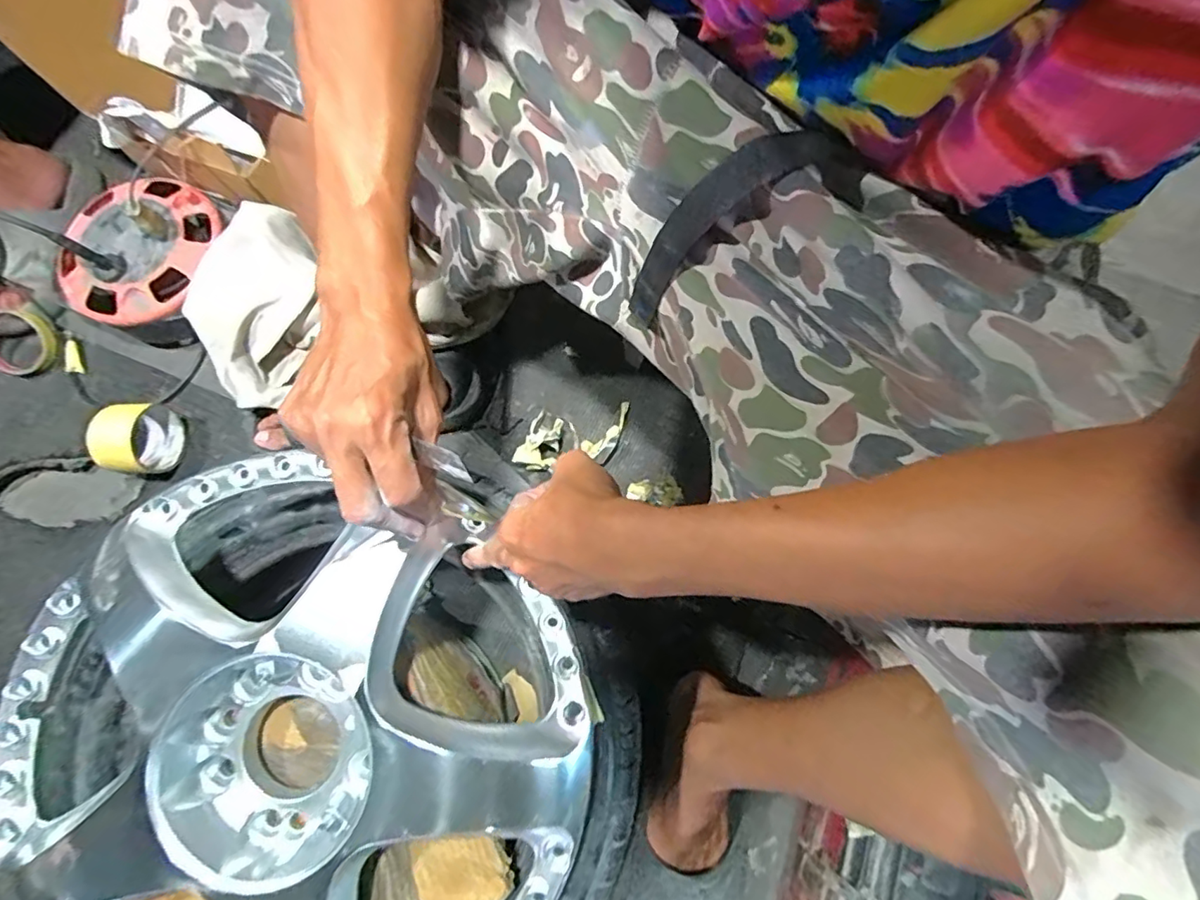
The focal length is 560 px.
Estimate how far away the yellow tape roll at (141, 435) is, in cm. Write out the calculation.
Edges: (84, 439), (186, 439)
Actual size ~ 12.4 cm
Size in the image = 186 - 84 = 102 px
Distance = focal length * actual size / size in the image = 560 * 12.4 / 102 = 68.1 cm
